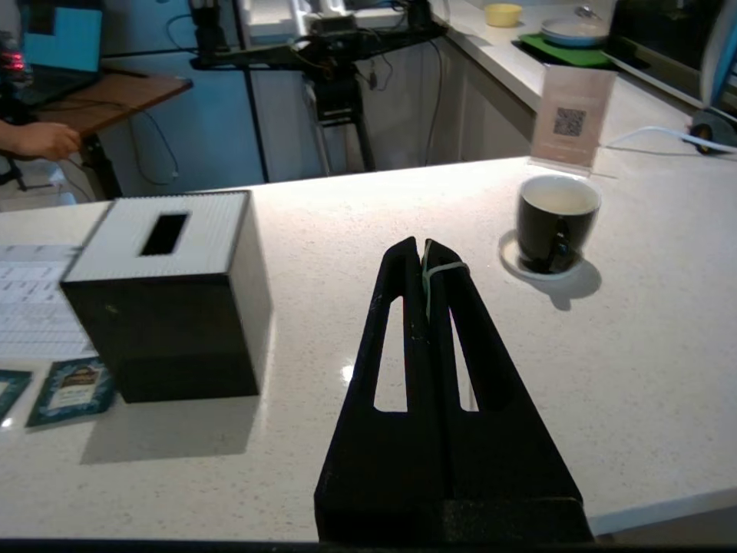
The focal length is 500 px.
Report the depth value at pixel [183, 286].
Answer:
37.5 cm
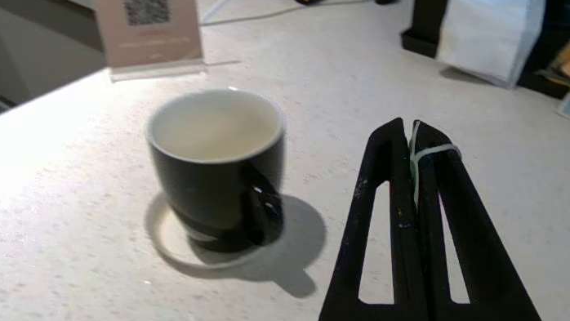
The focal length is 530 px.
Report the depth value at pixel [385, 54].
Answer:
64.4 cm
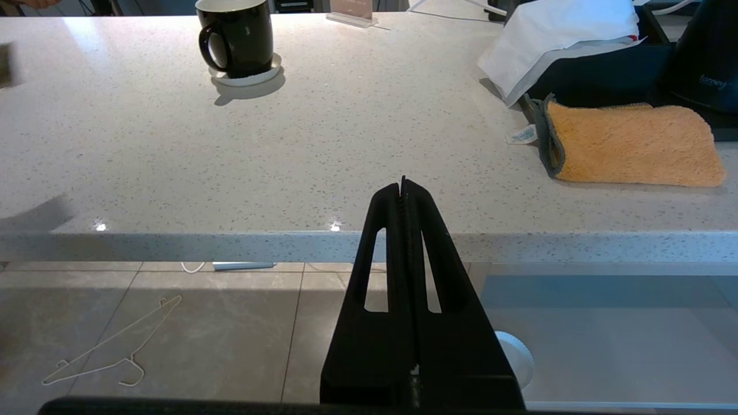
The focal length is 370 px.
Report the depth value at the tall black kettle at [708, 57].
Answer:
39.8 cm
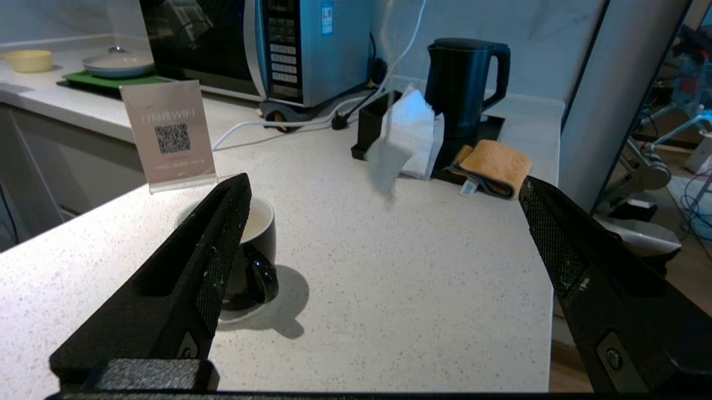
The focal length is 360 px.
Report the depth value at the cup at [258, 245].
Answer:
33.1 cm
